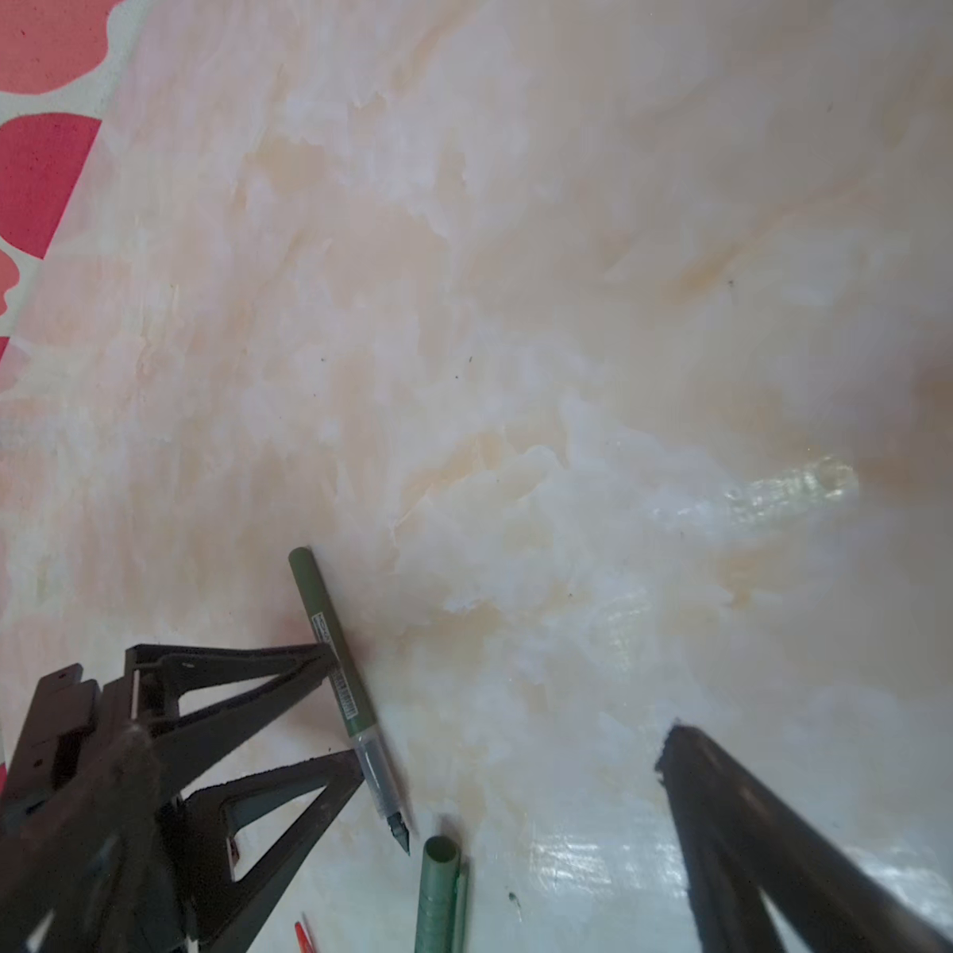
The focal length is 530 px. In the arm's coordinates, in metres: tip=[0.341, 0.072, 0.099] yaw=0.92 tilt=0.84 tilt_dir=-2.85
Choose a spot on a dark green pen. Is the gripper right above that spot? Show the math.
Dark green pen: at (350, 692)
Going straight down, the gripper lands at: (601, 626)
Offset right in the picture ~ -0.104 m
Offset up in the picture ~ -0.047 m
Picture right, in the arm's axes = (cos(yaw), sin(yaw)) = (cos(0.92), sin(0.92)) = (0.606, 0.796)
Picture up, in the arm's axes = (-sin(yaw), cos(yaw)) = (-0.796, 0.606)
Move = offset right * picture right + offset up * picture up = -0.104 * (0.606, 0.796) + (-0.047) * (-0.796, 0.606) = (-0.026, -0.111) m
Goal = tip + move = (0.341, 0.072) + (-0.026, -0.111) = (0.315, -0.039) m
Distance to move = sqrt((-0.026)**2 + (-0.111)**2) = 0.114 m
Lined up (within 0.02 m)? 0.114 >= 0.02, so no
